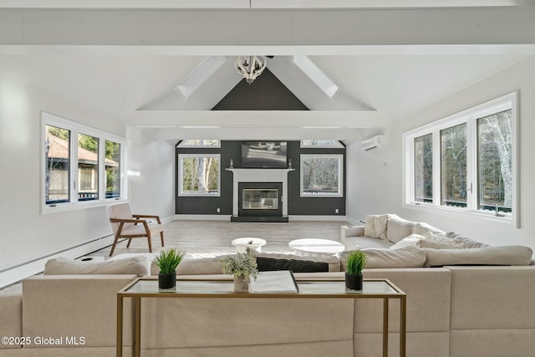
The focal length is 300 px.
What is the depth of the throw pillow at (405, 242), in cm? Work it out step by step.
Opposite edges: (389, 248), (425, 237)
Real size ≈ 37.8 cm
Size in the image = sqrt((425 - 389)^2 + (248 - 237)^2) = 38 px
Distance = focal length * real size / size in the image = 300 * 37.8 / 38 = 298.4 cm
